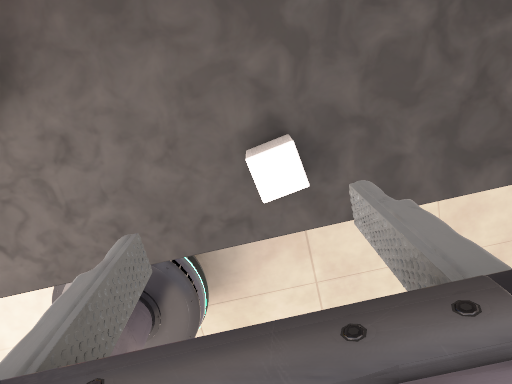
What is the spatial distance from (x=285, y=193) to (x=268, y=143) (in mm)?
58

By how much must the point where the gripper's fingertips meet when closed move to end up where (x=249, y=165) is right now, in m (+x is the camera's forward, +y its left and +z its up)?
(0.156, 0.002, 0.045)

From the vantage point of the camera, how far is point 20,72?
35.5 cm

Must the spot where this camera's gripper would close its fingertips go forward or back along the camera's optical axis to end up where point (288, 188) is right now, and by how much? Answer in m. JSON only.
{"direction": "forward", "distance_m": 0.164}

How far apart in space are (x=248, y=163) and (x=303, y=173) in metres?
0.055

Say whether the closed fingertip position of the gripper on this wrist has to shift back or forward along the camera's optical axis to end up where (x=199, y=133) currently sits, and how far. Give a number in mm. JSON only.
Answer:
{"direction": "forward", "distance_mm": 191}

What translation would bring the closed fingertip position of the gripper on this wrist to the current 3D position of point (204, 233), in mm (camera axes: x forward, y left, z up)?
(226, 56, -29)

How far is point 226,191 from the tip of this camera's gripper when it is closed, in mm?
214

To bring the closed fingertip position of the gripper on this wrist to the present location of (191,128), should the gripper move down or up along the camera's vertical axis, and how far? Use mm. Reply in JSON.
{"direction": "up", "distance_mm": 87}

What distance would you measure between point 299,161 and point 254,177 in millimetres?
46

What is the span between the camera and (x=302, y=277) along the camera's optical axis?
1.247 metres

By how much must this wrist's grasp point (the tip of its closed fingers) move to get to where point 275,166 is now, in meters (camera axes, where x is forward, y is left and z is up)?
(0.157, -0.023, 0.044)

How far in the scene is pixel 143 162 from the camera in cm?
38.4

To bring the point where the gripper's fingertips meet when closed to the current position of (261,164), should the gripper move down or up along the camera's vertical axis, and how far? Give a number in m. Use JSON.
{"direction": "up", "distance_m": 0.046}

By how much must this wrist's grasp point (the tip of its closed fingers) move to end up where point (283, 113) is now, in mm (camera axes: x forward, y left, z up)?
(186, -33, 102)

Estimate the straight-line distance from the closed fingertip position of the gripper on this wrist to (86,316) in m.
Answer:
0.087

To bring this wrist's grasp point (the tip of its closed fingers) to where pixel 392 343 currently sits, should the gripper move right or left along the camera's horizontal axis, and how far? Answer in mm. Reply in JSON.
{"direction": "right", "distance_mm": 28}

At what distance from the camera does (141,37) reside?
34.7cm

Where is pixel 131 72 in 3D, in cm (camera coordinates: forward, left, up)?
(35.6, 12.6, 12.1)

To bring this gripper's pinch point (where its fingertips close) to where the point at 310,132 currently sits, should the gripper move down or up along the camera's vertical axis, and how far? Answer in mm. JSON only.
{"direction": "up", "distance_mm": 83}
